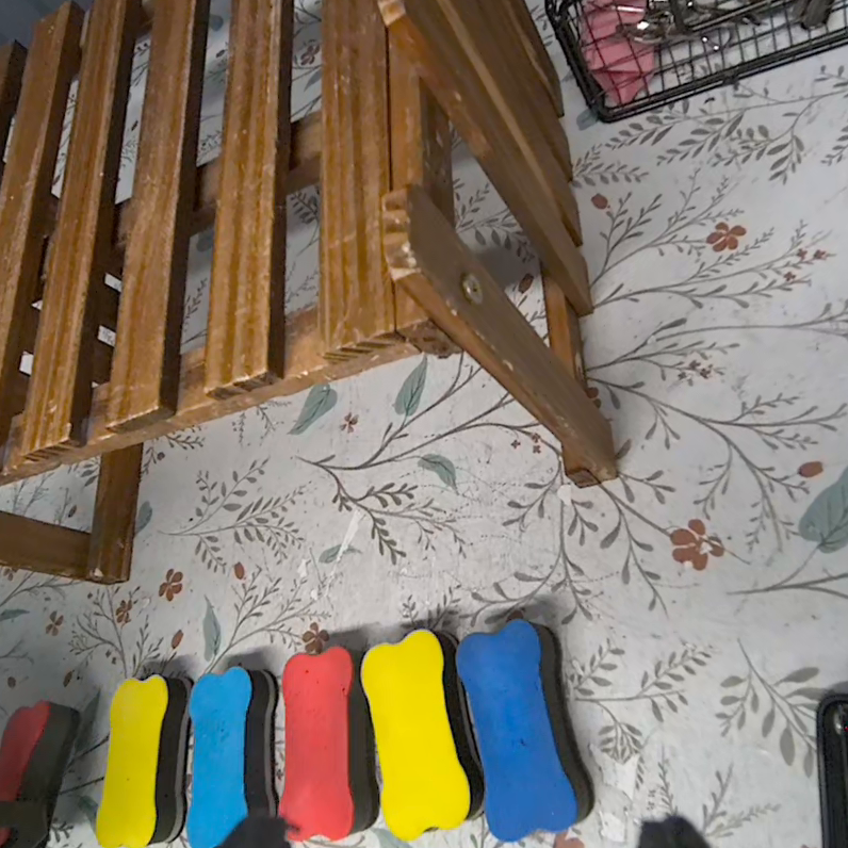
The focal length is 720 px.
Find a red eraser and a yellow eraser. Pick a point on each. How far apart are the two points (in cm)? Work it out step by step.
Red eraser: pixel (333, 792), depth ≈ 29.5 cm
Yellow eraser: pixel (433, 792), depth ≈ 27.7 cm
Difference across the image ≈ 4.2 cm
Depth difference = 29.5 - 27.7 = 1.8 cm
Total distance = √(difference across the image² + depth difference²) = √(4.2² + 1.8²) = 4.6 cm
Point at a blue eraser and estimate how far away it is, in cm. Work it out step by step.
Pixel: (539, 792)
Edge pixels: (477, 739), (568, 719)
Apparent size = √((568 - 477)² + (739 - 719)²) = 93 px
Actual size ≈ 3.5 cm
Depth = focal length · actual size / apparent size = 720 · 3.5 / 93 = 27.1 cm
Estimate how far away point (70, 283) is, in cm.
25.6
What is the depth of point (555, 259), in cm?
29.8
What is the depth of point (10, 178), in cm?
29.9
